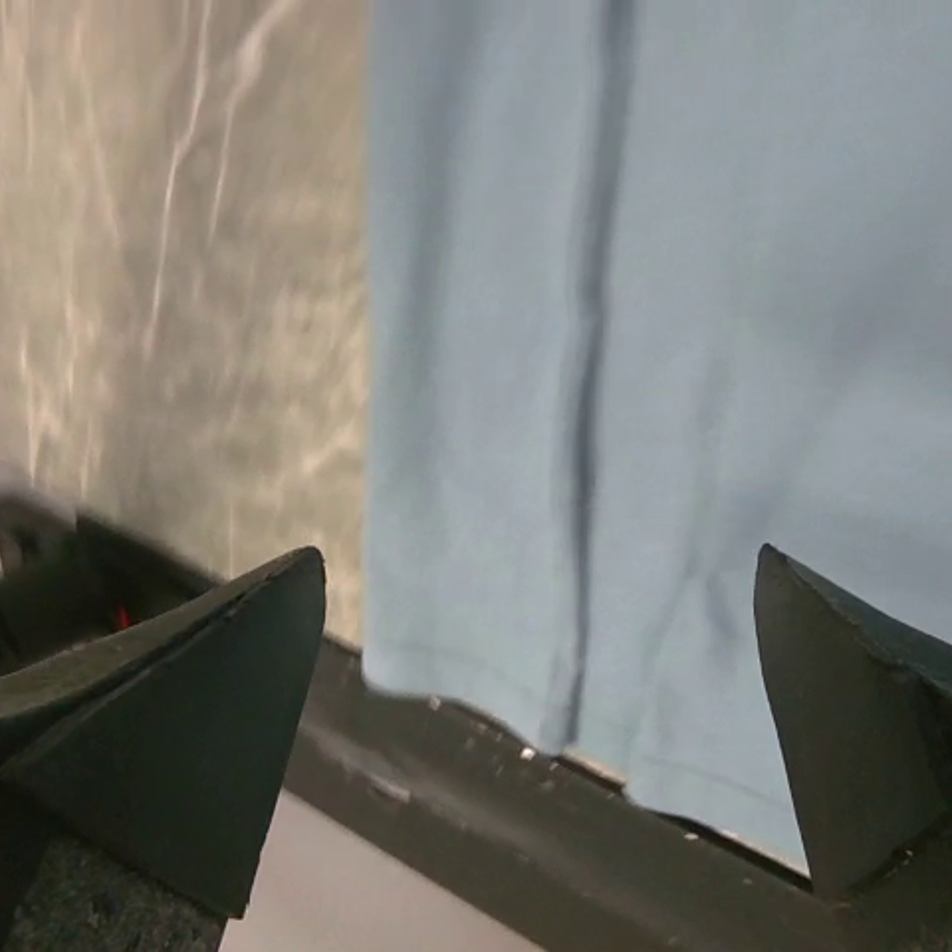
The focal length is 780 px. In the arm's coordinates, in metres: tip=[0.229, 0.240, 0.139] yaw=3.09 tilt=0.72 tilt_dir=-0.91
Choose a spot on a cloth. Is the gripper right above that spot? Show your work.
Cloth: pixel (806, 276)
Where the gripper would land: (749, 410)
Offset right in the image: about 0.014 m
Offset up in the image: about 0.044 m
Image right, in the arm's axes = (cos(yaw), sin(yaw)) = (cos(3.09), sin(3.09)) = (-0.999, 0.052)
Image up, in the arm's axes = (-sin(yaw), cos(yaw)) = (-0.052, -0.999)
Move = offset right * image right + offset up * image up = 0.014 * (-0.999, 0.052) + 0.044 * (-0.052, -0.999) = (-0.016, -0.043) m
Target = tip + move = (0.229, 0.240) + (-0.016, -0.043) = (0.213, 0.197) m
Length of the move = sqrt((-0.016)^2 + (-0.043)^2) = 0.046 m
Lined up (within 0.02 m)? 0.046 >= 0.02, so no
